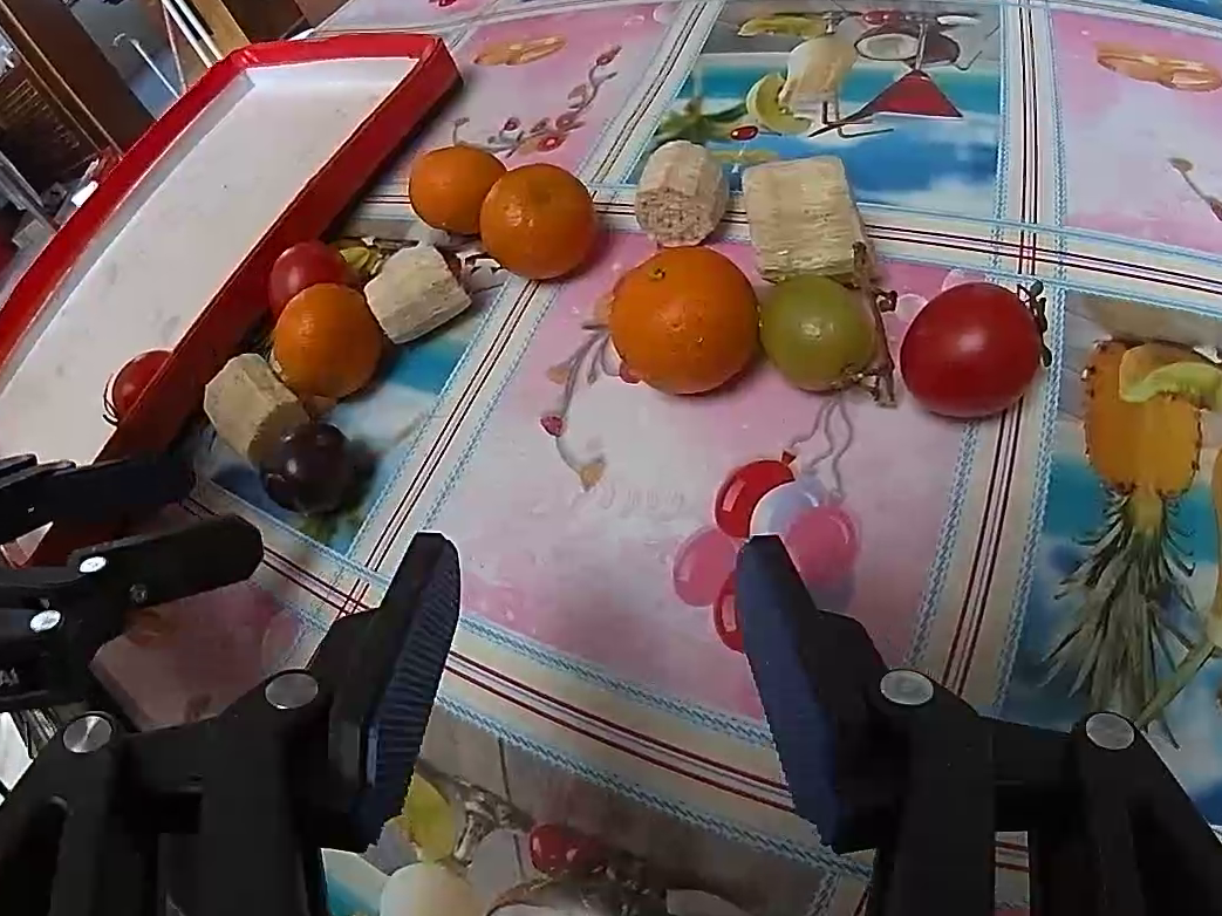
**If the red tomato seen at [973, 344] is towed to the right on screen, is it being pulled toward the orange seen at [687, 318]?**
no

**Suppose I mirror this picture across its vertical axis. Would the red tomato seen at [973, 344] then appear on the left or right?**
left

